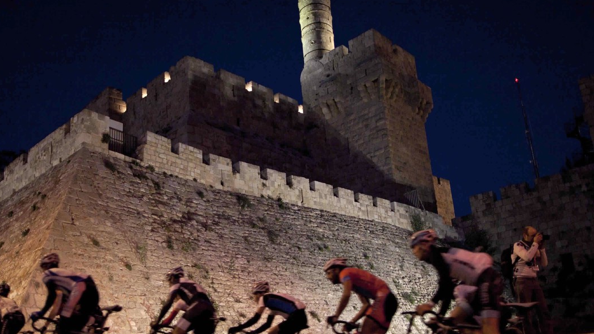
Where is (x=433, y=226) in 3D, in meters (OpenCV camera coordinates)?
(5.44, 2.41, 21.30)

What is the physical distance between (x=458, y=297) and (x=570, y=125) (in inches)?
1130

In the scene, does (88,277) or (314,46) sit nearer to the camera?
(88,277)

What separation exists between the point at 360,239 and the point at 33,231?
10.4 meters

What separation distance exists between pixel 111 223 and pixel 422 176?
61.1ft

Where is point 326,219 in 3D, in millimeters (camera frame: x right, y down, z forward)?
(966, 1754, 17574)

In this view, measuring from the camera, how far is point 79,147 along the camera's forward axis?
1264 cm

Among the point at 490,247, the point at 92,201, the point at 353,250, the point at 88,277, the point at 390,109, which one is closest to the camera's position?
the point at 88,277

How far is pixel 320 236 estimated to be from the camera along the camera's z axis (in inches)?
650

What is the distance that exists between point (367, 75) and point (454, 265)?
2304 cm

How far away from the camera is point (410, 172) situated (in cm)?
2627

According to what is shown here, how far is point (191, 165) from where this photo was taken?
1474cm

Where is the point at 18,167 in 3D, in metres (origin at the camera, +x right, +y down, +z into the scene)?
(-7.89, 0.01, 14.68)

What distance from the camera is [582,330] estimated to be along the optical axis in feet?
52.1

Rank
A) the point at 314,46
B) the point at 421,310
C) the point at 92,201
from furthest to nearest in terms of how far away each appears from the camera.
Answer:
the point at 314,46, the point at 92,201, the point at 421,310

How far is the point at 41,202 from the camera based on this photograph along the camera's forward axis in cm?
1196

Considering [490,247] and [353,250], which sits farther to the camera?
[490,247]

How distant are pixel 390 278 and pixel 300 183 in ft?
13.9

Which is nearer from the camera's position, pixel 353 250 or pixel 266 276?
pixel 266 276

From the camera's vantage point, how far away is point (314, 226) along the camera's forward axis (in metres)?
16.8

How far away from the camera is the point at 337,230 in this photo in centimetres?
1744

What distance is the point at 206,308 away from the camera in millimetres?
5811

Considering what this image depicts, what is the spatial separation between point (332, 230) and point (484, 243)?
7.04 metres
